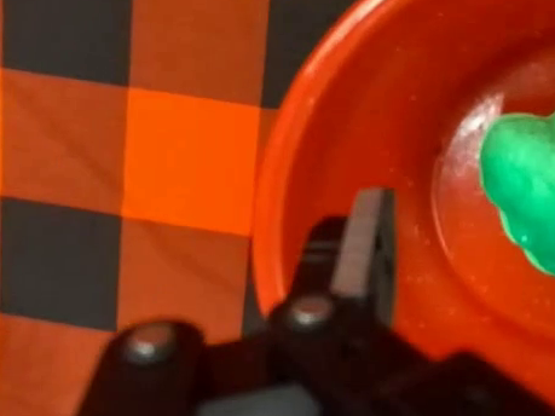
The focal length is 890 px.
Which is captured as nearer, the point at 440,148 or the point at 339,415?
the point at 339,415

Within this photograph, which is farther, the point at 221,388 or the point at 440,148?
the point at 440,148

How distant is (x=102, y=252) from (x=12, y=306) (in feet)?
0.128

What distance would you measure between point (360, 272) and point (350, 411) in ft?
0.094

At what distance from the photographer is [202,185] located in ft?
0.926

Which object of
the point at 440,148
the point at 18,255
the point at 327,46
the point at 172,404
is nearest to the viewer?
the point at 172,404

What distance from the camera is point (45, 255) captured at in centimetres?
30.8

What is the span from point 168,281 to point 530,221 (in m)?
0.131

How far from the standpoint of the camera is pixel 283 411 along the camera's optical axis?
118 mm

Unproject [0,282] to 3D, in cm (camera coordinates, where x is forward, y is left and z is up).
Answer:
(31.7, 8.7, -2.3)

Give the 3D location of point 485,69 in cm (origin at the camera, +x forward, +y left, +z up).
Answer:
(23.5, -5.6, 3.7)

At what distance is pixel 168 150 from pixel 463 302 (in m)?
0.100

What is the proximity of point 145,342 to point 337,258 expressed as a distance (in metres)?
0.035

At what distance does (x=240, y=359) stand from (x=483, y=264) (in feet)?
0.496

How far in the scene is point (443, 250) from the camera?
258 millimetres

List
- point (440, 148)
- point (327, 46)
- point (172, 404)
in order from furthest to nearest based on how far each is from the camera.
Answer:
point (440, 148) → point (327, 46) → point (172, 404)

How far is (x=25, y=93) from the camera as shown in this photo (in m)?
0.291

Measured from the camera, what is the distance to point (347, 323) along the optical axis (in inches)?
4.56

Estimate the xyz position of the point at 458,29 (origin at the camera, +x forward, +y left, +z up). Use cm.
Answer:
(21.4, -4.4, 4.4)

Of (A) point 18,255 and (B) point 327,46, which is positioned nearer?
(B) point 327,46

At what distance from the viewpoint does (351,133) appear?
22.3 centimetres

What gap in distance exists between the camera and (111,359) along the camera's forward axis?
113 mm

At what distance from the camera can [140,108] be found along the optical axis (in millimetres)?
280
